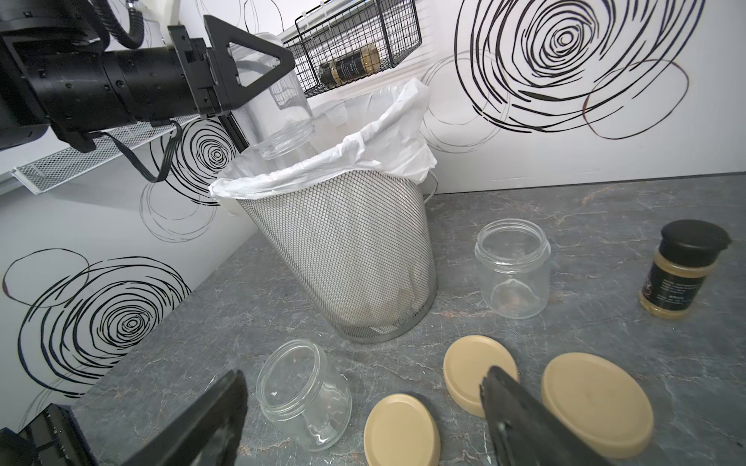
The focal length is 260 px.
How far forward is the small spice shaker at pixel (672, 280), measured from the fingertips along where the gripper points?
6.3 in
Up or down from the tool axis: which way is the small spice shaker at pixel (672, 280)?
down
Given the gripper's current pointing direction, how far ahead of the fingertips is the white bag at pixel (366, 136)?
7.2 in
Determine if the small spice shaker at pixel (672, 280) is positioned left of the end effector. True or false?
false
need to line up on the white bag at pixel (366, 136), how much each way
left 0.1 in, up 2.1 in
